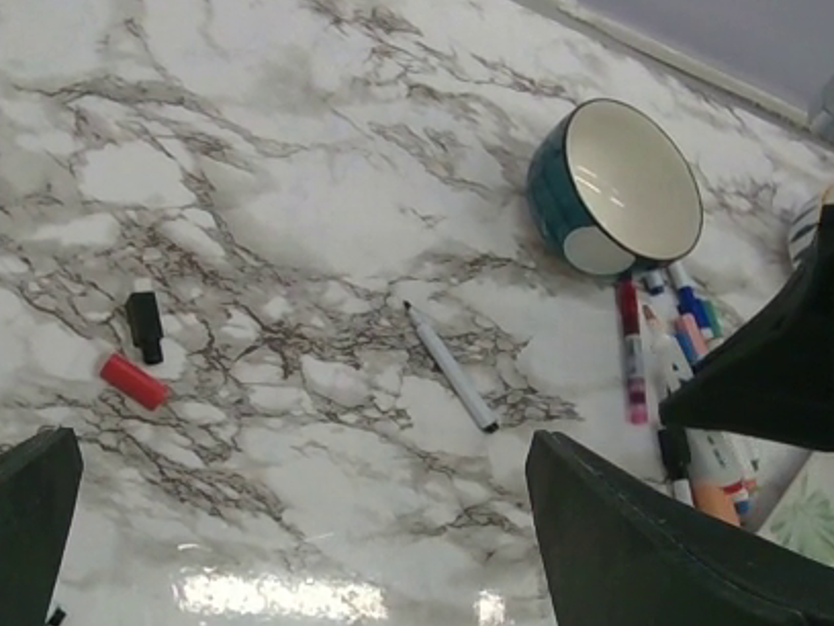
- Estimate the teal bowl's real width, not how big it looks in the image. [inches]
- 4 in
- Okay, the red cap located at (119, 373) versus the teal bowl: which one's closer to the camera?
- the red cap
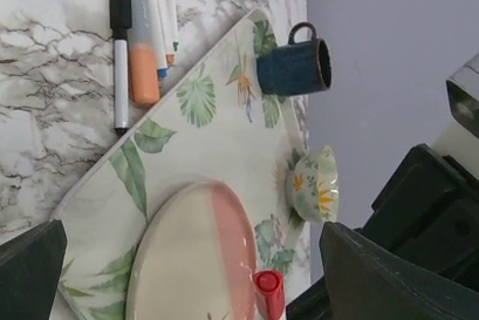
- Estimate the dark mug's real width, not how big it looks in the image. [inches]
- 4 in
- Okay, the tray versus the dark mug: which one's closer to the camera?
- the tray
